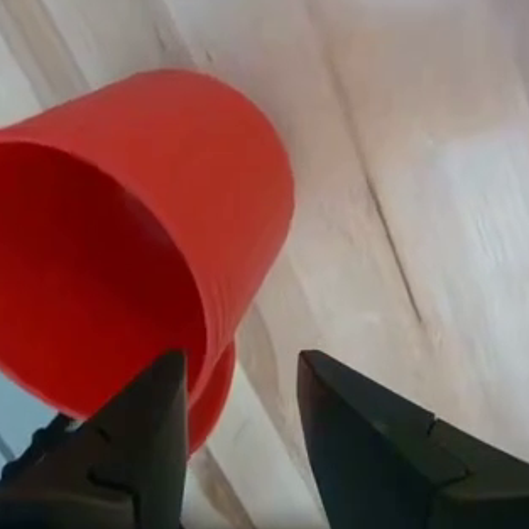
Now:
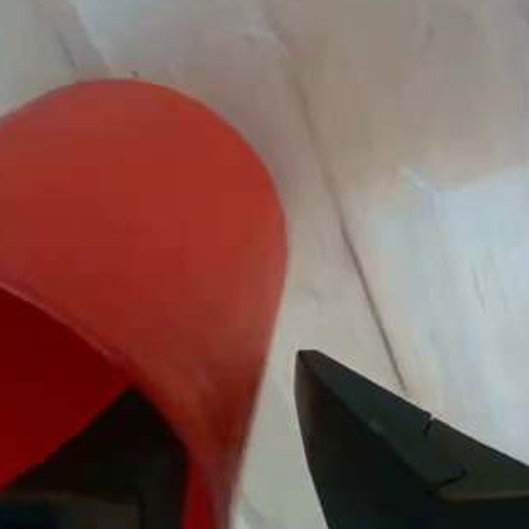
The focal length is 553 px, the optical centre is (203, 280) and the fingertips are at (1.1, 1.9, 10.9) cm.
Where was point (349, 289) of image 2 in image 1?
[373, 232]
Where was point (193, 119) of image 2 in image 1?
[233, 106]
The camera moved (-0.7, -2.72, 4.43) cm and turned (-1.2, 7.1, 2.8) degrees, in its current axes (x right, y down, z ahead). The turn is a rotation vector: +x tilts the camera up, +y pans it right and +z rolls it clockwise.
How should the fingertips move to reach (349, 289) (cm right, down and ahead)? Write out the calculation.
Same point in image 1: (373, 232)
Lens distortion: small
Corrected for the turn = (373, 232) rotated by (1.2, -7.1, -2.8) degrees = (298, 215)
Parallax in y = 215 - 289 = -74 px
Pixels from centre = 215 - 280 = -65 px
Depth = (focal length * move down - pixels from centre * move ahead) / parallax = (553 * (-2.72) - (-65) * 4.43) / (-74) = (-1504.16 - (-287.95)) / (-74) = -1216.21 / (-74) = 16.4 cm
Right of the camera = (x - centre x) * depth / focal length = (349 - 203) * 16.4 / 553 = 4.3 cm
Down from the camera = (y - centre y) * depth / focal length = (289 - 280) * 16.4 / 553 = 0.3 cm
Offset = (right, down, depth) - fingertips = (4.3, 0.3, 16.4) - (1.1, 1.9, 10.9) = (3.2, -1.6, 5.5) cm
Is that point where the fingertips would close? no
